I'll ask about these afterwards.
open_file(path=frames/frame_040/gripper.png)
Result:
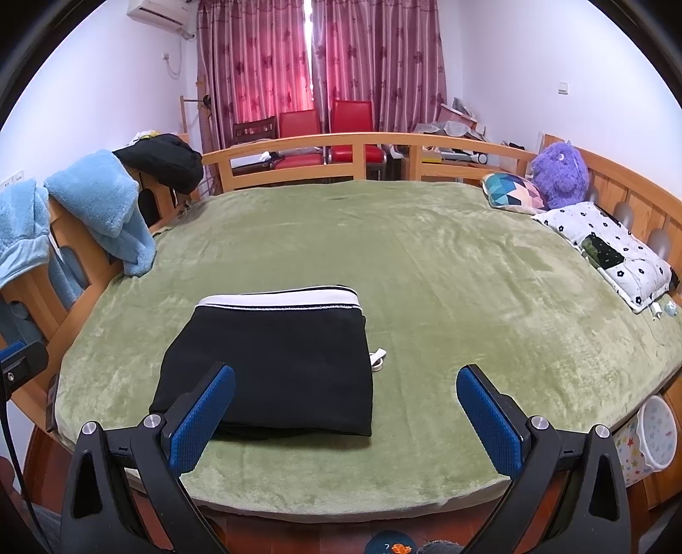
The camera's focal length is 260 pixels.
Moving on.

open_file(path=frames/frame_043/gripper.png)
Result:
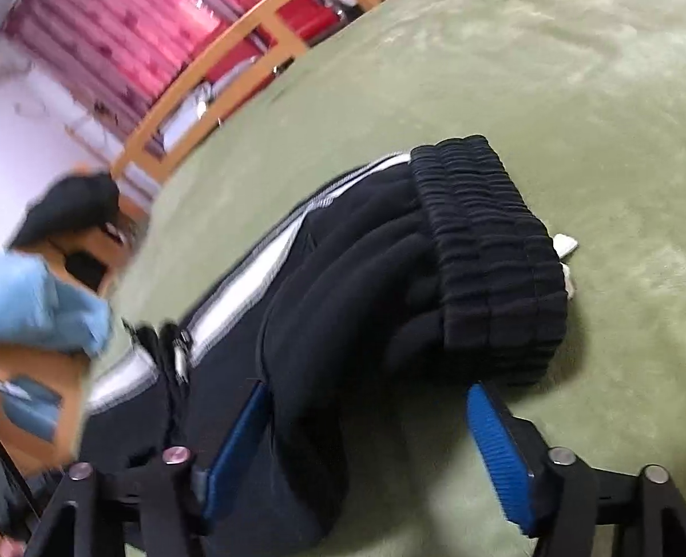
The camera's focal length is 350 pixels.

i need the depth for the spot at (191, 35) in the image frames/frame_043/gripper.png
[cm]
~177.3cm.
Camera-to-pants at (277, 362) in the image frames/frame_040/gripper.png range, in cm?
~34.1cm.
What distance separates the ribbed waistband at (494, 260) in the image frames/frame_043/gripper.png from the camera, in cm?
~11.8cm.
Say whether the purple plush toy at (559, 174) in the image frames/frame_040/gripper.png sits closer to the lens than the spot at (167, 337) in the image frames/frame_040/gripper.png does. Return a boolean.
False
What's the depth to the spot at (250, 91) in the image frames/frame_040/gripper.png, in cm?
~179.9cm.
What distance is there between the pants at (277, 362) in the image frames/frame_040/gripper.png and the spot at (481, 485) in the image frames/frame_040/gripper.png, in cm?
~32.3cm.
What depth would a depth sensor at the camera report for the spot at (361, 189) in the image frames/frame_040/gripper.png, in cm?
~107.3cm.
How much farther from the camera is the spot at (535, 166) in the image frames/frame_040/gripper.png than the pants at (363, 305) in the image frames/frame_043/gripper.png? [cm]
88.1cm.
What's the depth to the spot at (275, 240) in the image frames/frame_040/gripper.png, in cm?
~76.4cm.
